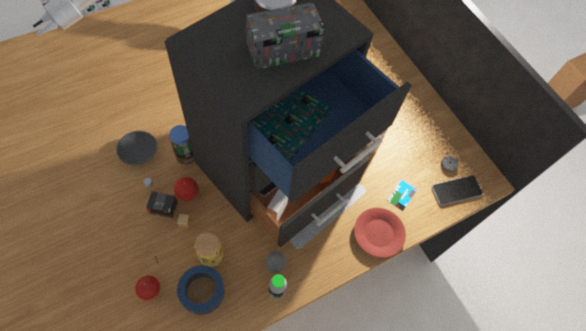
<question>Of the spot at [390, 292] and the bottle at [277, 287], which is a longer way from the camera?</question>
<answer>The spot at [390, 292].</answer>
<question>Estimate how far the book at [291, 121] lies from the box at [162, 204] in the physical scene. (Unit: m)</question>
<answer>Approx. 0.46m.</answer>
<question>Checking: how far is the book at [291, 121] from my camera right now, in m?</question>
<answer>Approx. 1.01m.</answer>
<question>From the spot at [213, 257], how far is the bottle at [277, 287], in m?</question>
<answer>Approx. 0.17m.</answer>
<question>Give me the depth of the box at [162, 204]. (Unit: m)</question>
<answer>Approx. 1.24m.</answer>
